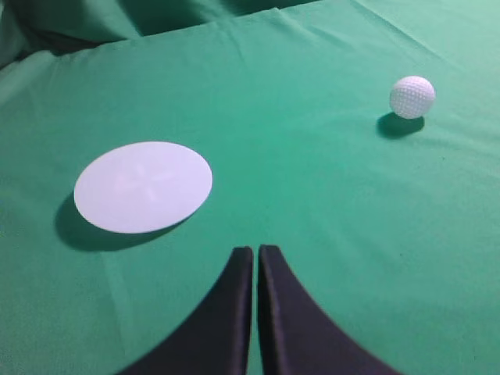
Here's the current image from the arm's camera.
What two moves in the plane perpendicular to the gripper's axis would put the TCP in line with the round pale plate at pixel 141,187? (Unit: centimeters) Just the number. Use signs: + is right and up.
-9.9, -6.0
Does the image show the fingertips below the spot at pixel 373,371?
no
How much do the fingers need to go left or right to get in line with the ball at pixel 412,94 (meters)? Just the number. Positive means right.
0.146
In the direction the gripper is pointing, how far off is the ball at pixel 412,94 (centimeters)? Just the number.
26.1
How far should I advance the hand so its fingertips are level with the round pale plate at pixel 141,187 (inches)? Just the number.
8.3
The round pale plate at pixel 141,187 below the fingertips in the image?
no
